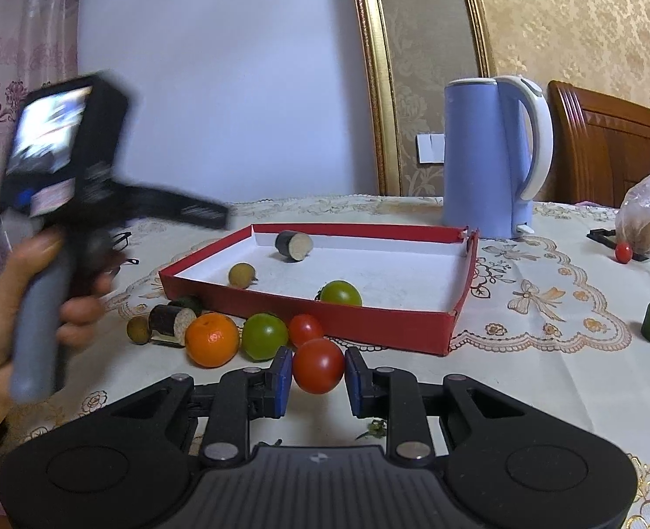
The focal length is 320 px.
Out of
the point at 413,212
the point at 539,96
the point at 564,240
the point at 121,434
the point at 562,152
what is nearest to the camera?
the point at 121,434

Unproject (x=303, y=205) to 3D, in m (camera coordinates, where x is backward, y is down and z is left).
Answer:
(-0.739, -0.135, 0.049)

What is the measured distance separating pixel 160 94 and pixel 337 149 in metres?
0.727

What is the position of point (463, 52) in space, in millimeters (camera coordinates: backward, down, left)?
(-801, -661, -433)

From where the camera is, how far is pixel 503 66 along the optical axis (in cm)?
82.5

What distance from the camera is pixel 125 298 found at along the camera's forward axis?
0.366 m

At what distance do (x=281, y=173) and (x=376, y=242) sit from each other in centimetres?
78.3

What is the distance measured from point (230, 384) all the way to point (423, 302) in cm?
23.3

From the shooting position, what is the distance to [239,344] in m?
0.244

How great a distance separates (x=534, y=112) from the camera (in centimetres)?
31.4

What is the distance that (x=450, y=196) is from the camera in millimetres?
472

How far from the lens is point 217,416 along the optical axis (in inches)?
2.66

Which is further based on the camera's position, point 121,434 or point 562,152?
point 562,152

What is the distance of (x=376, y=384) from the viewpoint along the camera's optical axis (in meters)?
0.100

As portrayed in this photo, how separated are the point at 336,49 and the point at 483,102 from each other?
76.5 cm

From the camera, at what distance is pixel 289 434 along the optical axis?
0.168 meters

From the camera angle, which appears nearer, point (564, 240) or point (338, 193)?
point (564, 240)

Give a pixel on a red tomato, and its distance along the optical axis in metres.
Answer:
(318, 366), 0.127 metres
